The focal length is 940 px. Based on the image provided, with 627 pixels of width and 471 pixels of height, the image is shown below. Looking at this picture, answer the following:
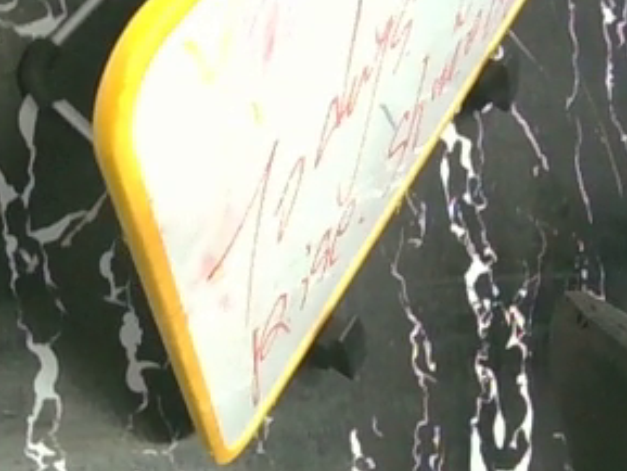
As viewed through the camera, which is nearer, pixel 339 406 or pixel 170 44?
pixel 170 44

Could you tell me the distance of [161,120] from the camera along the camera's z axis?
17.9 cm

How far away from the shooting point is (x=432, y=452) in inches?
16.23

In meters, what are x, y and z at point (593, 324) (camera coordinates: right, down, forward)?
(0.038, 0.012, 0.131)

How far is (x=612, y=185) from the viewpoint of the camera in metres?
0.498

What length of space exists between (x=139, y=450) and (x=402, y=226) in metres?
0.151

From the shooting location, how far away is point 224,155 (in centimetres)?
21.2

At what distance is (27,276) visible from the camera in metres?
0.323

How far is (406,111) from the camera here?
13.56 inches

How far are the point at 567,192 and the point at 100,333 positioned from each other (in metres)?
0.255

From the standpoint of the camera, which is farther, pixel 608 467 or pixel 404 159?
pixel 404 159

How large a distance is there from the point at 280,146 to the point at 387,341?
18.0 centimetres

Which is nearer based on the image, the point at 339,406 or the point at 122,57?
the point at 122,57

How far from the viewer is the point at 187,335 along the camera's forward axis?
242mm

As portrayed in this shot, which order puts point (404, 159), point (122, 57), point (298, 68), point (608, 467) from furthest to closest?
point (404, 159)
point (298, 68)
point (122, 57)
point (608, 467)

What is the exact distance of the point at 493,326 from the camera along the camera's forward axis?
439 millimetres

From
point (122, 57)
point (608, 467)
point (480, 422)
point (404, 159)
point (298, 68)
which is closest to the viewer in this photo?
point (608, 467)

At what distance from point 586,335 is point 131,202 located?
0.303 ft

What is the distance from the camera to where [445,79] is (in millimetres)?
374

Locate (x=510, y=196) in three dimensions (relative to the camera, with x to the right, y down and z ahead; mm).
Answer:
(95, -19, 455)

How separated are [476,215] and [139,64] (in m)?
0.298

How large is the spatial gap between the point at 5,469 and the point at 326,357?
12.4cm

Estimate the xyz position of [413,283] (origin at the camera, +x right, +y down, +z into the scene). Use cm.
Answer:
(4.4, 2.1, 41.7)
